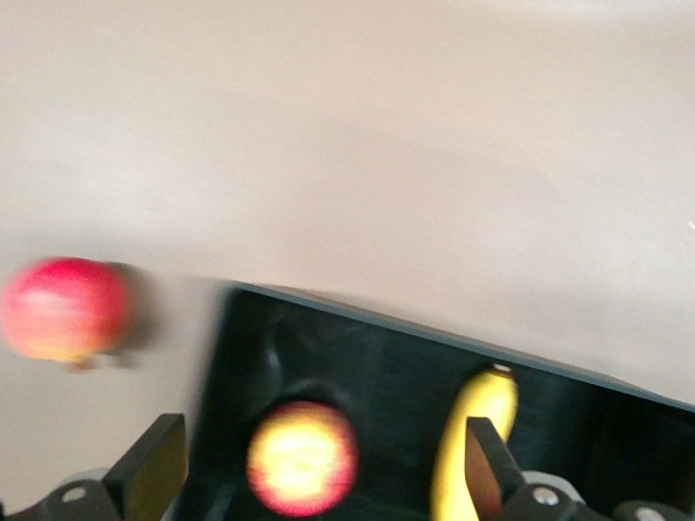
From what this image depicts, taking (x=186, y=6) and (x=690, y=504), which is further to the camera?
(x=186, y=6)

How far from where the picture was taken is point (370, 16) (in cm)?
37.7

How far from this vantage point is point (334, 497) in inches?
12.96

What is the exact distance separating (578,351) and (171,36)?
41.8 cm

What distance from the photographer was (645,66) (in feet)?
1.22

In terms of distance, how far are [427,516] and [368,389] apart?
0.12 metres

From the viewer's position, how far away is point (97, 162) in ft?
1.28

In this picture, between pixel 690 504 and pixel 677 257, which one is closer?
pixel 690 504

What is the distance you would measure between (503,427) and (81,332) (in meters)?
0.32

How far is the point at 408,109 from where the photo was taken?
37.9 centimetres

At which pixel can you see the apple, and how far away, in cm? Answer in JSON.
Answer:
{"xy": [302, 458], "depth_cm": 32.6}

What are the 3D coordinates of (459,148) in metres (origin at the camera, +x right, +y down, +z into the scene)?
(0.090, -0.090, 0.378)

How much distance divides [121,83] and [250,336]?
232 mm

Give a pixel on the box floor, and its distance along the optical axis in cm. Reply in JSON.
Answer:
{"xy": [364, 355], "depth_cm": 38.7}

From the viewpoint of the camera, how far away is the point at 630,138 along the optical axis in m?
0.37

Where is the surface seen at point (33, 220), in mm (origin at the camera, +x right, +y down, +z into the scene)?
(-261, -33, 396)

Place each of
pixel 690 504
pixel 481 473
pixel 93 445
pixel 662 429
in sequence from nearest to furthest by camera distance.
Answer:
pixel 481 473 → pixel 690 504 → pixel 662 429 → pixel 93 445

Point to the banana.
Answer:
[458,453]

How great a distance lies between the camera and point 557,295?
0.38 m

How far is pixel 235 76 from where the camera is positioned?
0.38 m
